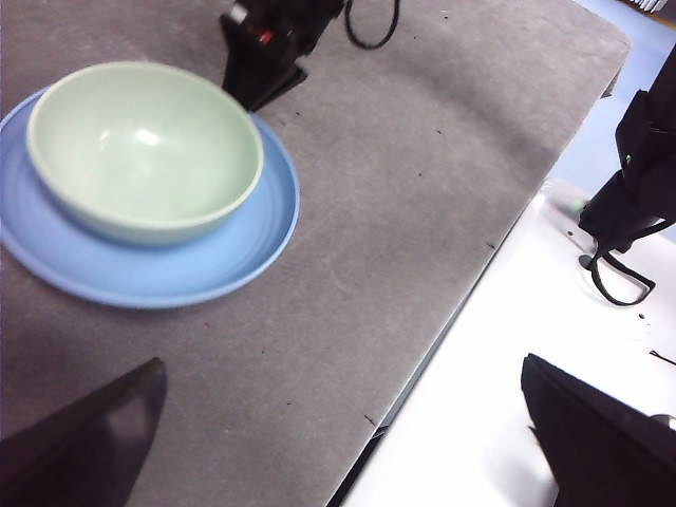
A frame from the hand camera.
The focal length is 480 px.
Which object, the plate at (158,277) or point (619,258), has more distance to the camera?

Point (619,258).

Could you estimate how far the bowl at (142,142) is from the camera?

36.8cm.

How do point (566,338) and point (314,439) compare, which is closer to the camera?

Point (314,439).

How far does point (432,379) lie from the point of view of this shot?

37.9cm.

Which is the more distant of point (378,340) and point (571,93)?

Point (571,93).

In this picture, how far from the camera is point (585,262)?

48.7cm.

